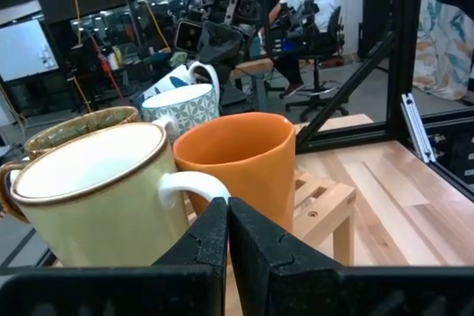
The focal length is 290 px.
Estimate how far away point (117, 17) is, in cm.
415.9
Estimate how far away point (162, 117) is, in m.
0.29
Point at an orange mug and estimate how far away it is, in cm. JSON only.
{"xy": [237, 147], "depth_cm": 23.7}
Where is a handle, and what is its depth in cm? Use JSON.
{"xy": [1, 192], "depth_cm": 24.8}
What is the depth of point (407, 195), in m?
0.50
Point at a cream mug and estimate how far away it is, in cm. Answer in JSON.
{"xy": [95, 194], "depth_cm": 13.3}
